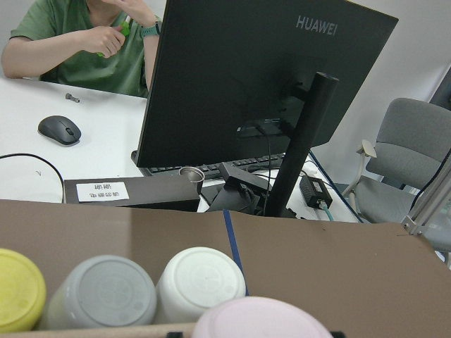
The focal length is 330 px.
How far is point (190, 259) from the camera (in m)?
0.227
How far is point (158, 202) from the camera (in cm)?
57.3
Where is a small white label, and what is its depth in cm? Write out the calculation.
Pixel: (102, 191)
Endpoints: (78, 192), (126, 191)
Span in pixels = √((126 - 78)² + (192 - 191)²) = 48 px
Actual span ≈ 7.8 cm
Depth = focal length · actual span / span in pixels = 330 · 7.8 / 48 = 53.6 cm
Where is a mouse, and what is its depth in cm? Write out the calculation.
Pixel: (57, 127)
Endpoints: (42, 120), (79, 138)
Span in pixels = √((79 - 42)² + (138 - 120)²) = 41 px
Actual span ≈ 9.6 cm
Depth = focal length · actual span / span in pixels = 330 · 9.6 / 41 = 77.3 cm
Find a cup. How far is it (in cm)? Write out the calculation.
Pixel: (201, 278)
Endpoints: (158, 301), (234, 262)
Span in pixels = √((234 - 158)² + (301 - 262)²) = 85 px
Actual span ≈ 5.9 cm
Depth = focal length · actual span / span in pixels = 330 · 5.9 / 85 = 22.9 cm
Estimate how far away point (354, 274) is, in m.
0.495
